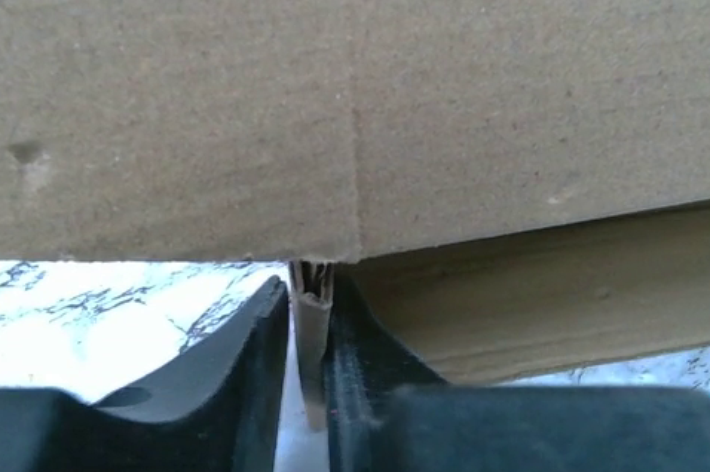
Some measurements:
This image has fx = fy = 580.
can u tell if the cardboard seen at (152,55) is left or right of gripper
a: right
b: left
b
Camera-to-cardboard seen at (152,55) range?
a: 4 cm
b: 11 cm
c: 7 cm
c
